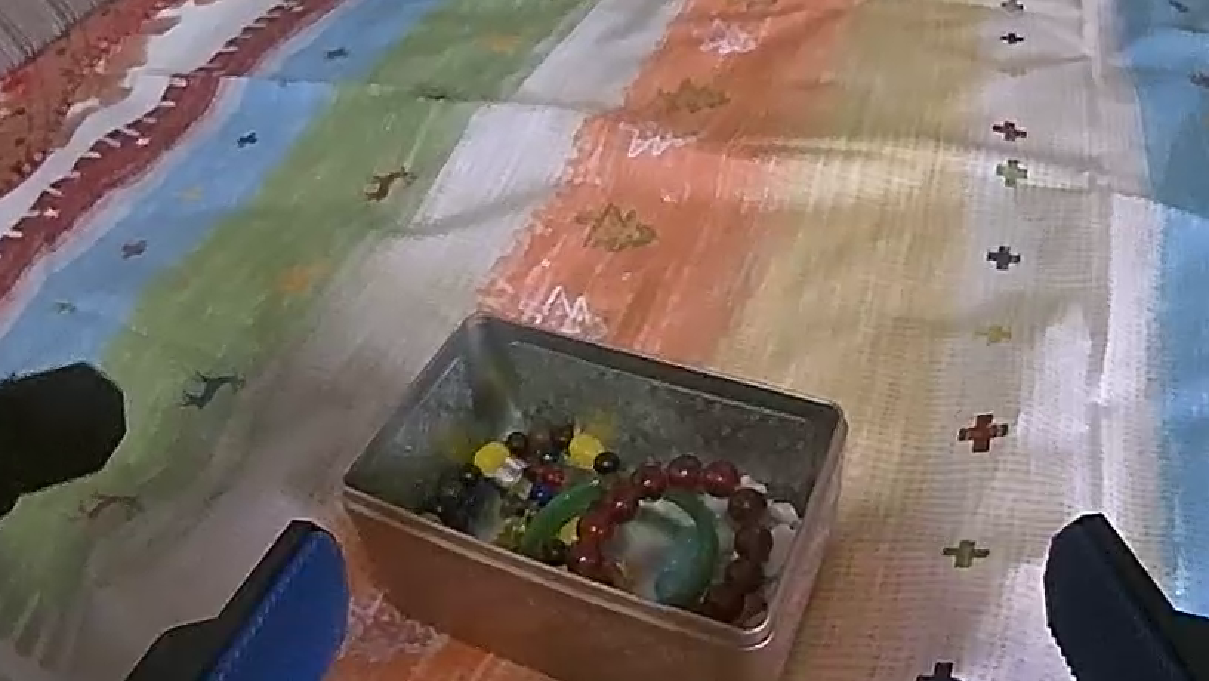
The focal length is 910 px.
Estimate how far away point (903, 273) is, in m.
0.428
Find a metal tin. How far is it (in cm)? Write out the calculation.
Pixel: (494, 381)
Endpoints: (534, 669), (639, 355)
Span in pixels = √((639 - 534)² + (669 - 355)²) = 331 px
Real span ≈ 11.2 cm
Distance = focal length · real span / span in pixels = 910 · 11.2 / 331 = 30.8 cm
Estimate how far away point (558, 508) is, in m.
0.330
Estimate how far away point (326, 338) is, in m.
0.394
